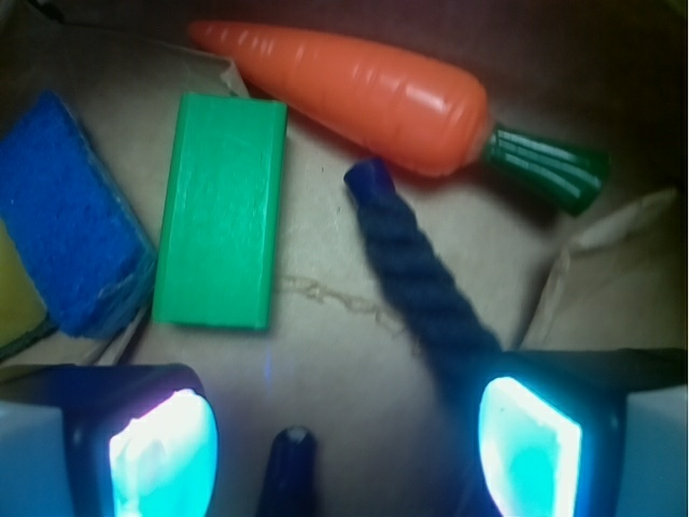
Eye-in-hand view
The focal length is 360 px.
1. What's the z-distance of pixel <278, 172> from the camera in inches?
3.7
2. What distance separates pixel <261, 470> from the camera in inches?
3.8
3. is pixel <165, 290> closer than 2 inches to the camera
No
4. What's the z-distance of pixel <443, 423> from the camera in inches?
3.8
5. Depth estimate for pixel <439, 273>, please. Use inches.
3.5
